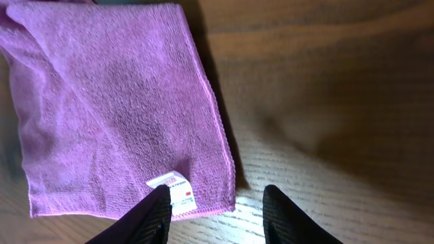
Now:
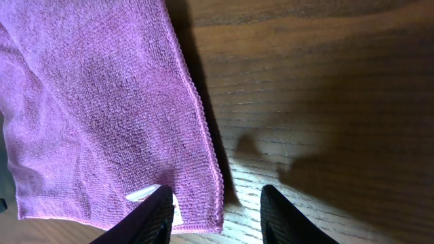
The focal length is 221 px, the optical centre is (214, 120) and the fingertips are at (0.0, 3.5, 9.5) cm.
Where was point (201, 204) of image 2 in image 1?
[214, 189]
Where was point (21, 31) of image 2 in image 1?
[49, 37]
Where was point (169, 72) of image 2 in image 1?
[187, 71]
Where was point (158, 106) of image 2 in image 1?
[175, 103]
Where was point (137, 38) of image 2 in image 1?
[159, 42]
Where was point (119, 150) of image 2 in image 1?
[139, 142]
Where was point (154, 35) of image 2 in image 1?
[175, 40]
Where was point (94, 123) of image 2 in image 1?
[117, 118]
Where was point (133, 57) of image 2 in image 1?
[153, 59]
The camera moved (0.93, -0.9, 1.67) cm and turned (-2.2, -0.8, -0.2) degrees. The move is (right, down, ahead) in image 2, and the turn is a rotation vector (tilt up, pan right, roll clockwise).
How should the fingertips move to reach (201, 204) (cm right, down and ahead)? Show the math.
Same point in image 1: (214, 189)
Lens distortion: small
Corrected for the turn = (214, 189) rotated by (2.2, 0.8, 0.2) degrees = (217, 180)
Parallax in y = 180 - 204 = -24 px
Pixels from centre = 180 - 120 = 60 px
Depth = (focal length * move down - pixels from centre * move ahead) / parallax = (221 * (-0.9) - 60 * 1.67) / (-24) = (-198.9 - 100.2) / (-24) = -299.1 / (-24) = 12.5 cm
Right of the camera = (x - centre x) * depth / focal length = (201 - 214) * 12.5 / 221 = -0.7 cm
Down from the camera = (y - centre y) * depth / focal length = (204 - 120) * 12.5 / 221 = 4.8 cm
Offset = (right, down, depth) - fingertips = (-0.7, 4.8, 12.5) - (0.0, 3.5, 9.5) = (-0.7, 1.3, 3.0) cm
Between the fingers? no
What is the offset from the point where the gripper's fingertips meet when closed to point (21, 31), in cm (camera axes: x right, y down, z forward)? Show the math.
Same point in image 1: (49, 37)
Lens distortion: small
Corrected for the turn = (49, 37) rotated by (2.2, 0.8, 0.2) degrees = (52, 28)
Parallax in x = 52 - 21 = 31 px
Pixels from centre = 52 - 214 = -162 px
Depth = (focal length * move right - pixels from centre * move ahead) / parallax = (221 * 0.93 - (-162) * 1.67) / 31 = (205.53 - (-270.54)) / 31 = 476.07 / 31 = 15.4 cm
Right of the camera: about -13.7 cm
Down from the camera: about -6.3 cm
Offset = (right, down, depth) - fingertips = (-13.7, -6.3, 15.4) - (0.0, 3.5, 9.5) = (-13.7, -9.8, 5.9) cm
Between the fingers? no
